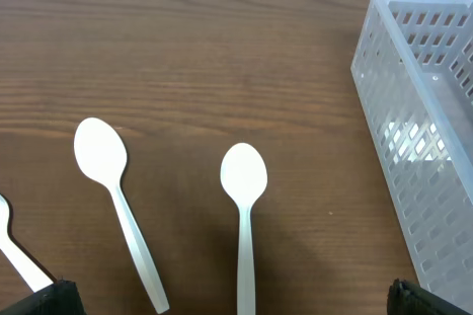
**Question:** If a vertical line through the gripper splits the frame and I delete the piece lacking the white utensil at (x=100, y=152), is it the left or right piece that gets deleted?
**Answer:** right

**Question:** In a sideways sweep starting at the far left edge of the camera view, does the gripper line up with the white utensil at (x=100, y=152) before or after its current spot?
**Answer:** before

